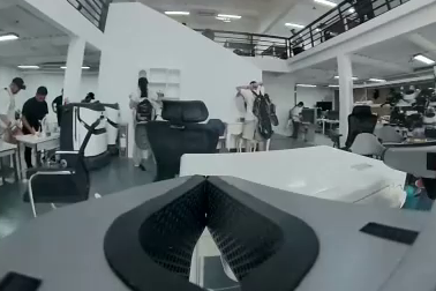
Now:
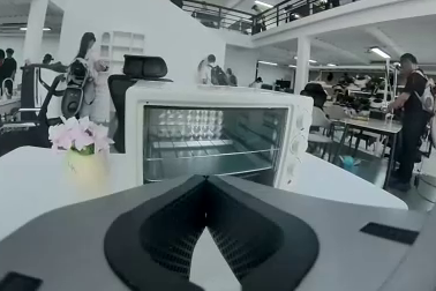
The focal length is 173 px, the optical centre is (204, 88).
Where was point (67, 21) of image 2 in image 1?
[104, 60]
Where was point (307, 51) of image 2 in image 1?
[348, 69]
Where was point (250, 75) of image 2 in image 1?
[289, 100]
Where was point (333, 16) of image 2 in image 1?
[370, 29]
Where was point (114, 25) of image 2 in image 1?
[150, 62]
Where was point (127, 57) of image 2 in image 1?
[163, 100]
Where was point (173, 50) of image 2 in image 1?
[209, 82]
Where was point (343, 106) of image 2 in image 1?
[394, 126]
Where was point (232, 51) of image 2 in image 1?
[269, 77]
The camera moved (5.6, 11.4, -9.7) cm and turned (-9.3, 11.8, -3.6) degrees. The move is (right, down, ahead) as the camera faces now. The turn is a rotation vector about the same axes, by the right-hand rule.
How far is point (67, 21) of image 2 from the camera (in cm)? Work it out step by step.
Same point in image 1: (104, 60)
Lens distortion: too large to triangulate
Depth by eye: about 325.9 cm
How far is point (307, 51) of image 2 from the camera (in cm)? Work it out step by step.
Same point in image 1: (348, 69)
Lens distortion: too large to triangulate
Depth by eye: about 418.6 cm
